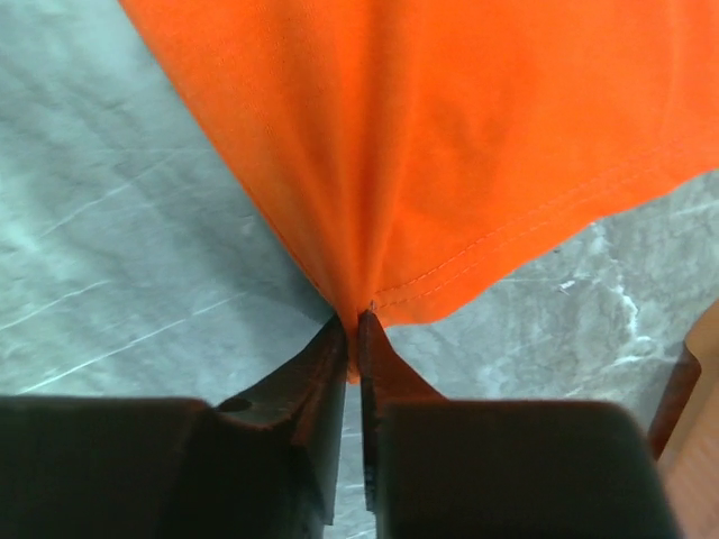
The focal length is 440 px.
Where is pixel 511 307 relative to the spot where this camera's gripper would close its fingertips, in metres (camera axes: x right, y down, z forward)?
(0.062, -0.003, 0.026)

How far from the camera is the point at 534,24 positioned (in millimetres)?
107

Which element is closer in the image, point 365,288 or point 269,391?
point 269,391

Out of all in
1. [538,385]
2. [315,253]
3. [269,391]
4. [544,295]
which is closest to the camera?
[269,391]

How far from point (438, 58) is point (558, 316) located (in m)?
0.127

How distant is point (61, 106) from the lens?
8.9 cm

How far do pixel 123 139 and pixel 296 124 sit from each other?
38 millimetres

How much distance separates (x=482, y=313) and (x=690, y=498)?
231 millimetres

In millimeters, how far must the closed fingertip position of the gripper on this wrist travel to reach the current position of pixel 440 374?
60

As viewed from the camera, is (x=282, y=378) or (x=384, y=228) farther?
(x=384, y=228)

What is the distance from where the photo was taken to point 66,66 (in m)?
0.086

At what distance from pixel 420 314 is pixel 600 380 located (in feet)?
0.467

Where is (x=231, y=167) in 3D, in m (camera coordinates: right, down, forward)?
(-0.033, -0.024, 0.107)

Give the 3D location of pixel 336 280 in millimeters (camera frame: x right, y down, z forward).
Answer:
(-10, 4, 131)

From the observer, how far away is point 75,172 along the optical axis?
3.85 inches

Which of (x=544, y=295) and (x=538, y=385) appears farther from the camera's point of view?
(x=538, y=385)

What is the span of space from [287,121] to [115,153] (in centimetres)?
3.9

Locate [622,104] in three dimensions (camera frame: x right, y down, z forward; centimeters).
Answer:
(7.5, -4.8, 12.8)

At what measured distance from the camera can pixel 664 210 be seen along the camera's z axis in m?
0.167

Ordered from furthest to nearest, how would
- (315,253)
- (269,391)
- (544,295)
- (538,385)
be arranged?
(538,385)
(544,295)
(315,253)
(269,391)

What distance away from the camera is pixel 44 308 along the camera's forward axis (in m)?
0.115

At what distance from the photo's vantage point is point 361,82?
0.103 meters

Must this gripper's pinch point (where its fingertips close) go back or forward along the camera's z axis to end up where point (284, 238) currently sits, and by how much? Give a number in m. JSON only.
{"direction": "back", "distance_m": 0.027}

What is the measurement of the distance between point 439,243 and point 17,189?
0.110 m

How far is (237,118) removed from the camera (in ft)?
0.326

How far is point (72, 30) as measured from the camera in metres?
0.083

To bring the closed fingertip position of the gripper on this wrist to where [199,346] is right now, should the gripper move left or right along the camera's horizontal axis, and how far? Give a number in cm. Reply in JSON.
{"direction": "left", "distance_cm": 4.8}
